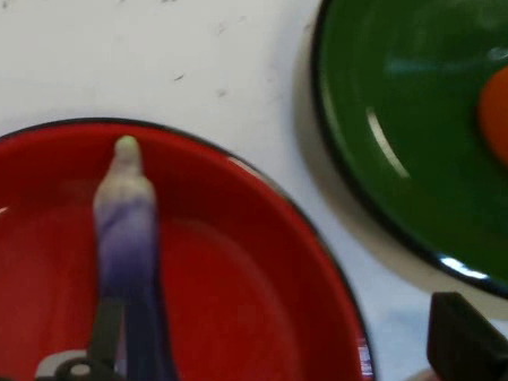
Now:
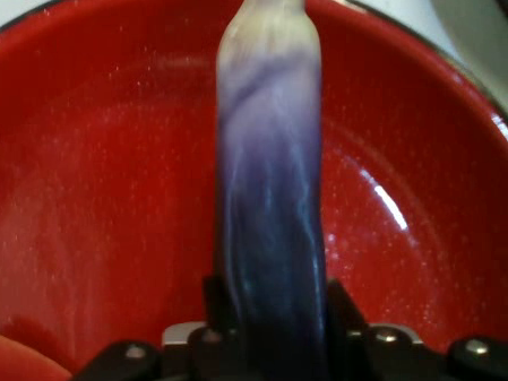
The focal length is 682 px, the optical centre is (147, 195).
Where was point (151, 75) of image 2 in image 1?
[88, 186]
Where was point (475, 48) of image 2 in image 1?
[328, 187]
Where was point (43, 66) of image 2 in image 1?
[8, 174]
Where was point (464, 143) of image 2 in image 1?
[294, 255]
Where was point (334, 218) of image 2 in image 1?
[210, 304]
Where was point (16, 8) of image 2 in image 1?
[3, 131]
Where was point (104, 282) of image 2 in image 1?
[36, 336]
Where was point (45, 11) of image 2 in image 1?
[11, 138]
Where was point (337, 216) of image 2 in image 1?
[213, 303]
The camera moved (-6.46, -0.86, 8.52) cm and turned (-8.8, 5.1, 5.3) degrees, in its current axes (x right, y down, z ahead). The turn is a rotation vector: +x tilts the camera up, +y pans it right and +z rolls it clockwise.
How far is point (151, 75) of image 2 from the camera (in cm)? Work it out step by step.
Same point in image 1: (88, 186)
Lens distortion: small
Without the rotation = (88, 186) rotated by (8.8, -5.1, -5.3) degrees = (19, 88)
Shift in x = 19 - 151 = -132 px
Pixels from centre = 19 - 147 = -128 px
Depth = (focal length * move right - pixels from centre * move ahead) / shift = (682 * (-6.46) - (-128) * 8.52) / (-132) = (-4405.72 - (-1090.56)) / (-132) = -3315.16 / (-132) = 25.1 cm
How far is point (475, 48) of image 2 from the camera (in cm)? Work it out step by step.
Same point in image 1: (328, 187)
Lens distortion: small
Without the rotation = (328, 187) rotated by (8.8, -5.1, -5.3) degrees = (260, 69)
Shift in x = 260 - 475 = -215 px
Pixels from centre = 260 - 147 = 113 px
Depth = (focal length * move right - pixels from centre * move ahead) / shift = (682 * (-6.46) - 113 * 8.52) / (-215) = (-4405.72 - 962.76) / (-215) = -5368.48 / (-215) = 25.0 cm
